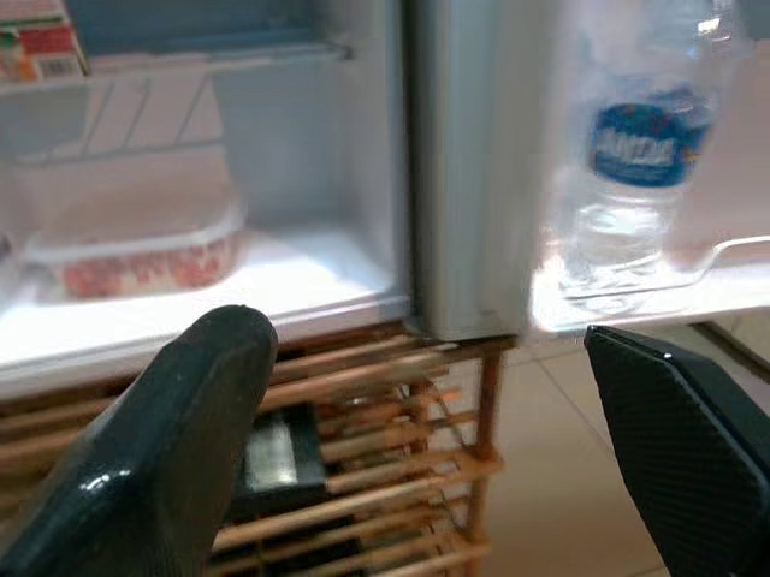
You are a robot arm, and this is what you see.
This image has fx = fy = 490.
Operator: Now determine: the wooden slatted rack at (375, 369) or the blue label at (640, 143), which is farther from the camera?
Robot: the wooden slatted rack
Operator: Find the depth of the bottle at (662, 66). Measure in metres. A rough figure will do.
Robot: 0.25 metres
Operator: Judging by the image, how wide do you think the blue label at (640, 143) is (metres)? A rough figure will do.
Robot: 0.06 metres
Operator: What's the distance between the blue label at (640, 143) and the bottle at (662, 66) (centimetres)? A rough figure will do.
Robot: 4 centimetres
